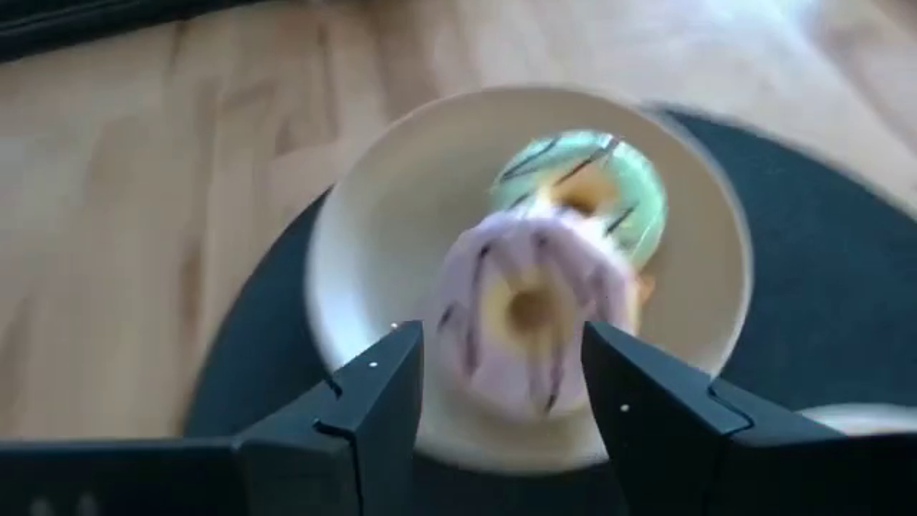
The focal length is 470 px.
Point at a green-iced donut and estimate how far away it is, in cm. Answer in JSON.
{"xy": [583, 169], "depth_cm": 22.1}
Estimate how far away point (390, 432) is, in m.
0.08
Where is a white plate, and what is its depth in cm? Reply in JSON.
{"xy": [409, 198], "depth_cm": 25.6}
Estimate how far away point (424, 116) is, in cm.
26.0
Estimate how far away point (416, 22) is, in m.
0.35
